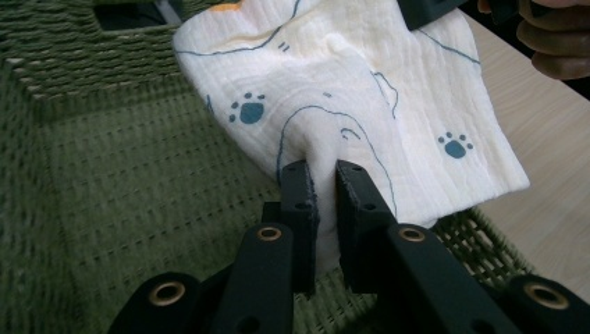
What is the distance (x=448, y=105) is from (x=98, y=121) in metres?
0.330

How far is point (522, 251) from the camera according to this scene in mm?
324

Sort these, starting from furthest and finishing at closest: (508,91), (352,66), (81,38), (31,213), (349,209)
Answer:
(508,91) > (81,38) > (31,213) > (352,66) > (349,209)

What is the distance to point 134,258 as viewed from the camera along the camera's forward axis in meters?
0.249

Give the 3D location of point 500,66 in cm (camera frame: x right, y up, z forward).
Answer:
(36.5, 18.0, 53.4)

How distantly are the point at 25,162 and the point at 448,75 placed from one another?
30.4 cm

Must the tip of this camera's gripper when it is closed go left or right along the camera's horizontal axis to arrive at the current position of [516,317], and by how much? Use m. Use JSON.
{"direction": "right", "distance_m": 0.030}

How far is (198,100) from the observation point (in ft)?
1.170

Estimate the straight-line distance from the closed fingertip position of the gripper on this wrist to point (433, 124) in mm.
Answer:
82

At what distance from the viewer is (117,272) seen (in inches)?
9.49

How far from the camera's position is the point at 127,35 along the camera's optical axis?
1.009 ft

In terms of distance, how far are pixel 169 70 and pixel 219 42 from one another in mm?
262

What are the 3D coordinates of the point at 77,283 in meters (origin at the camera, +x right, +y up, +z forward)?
(-0.168, -0.090, 0.231)

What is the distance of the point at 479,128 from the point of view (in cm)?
16.3

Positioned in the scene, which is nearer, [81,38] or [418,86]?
[418,86]

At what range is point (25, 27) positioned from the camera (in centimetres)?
26.3

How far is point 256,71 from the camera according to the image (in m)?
0.129

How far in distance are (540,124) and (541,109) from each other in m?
0.044

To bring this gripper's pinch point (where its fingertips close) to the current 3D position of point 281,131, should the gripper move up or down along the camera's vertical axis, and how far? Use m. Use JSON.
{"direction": "up", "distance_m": 0.020}

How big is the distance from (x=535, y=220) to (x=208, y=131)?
392mm

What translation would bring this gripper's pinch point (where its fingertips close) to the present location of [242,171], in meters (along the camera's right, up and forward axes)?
(-0.064, 0.003, 0.201)

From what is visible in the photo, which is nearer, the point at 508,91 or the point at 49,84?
the point at 49,84

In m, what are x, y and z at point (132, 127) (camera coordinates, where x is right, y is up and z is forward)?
(-0.173, 0.043, 0.321)

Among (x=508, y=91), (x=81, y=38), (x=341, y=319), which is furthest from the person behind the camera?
(x=508, y=91)

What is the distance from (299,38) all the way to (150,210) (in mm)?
214

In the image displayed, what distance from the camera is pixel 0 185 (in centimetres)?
18.2

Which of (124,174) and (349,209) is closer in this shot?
(349,209)
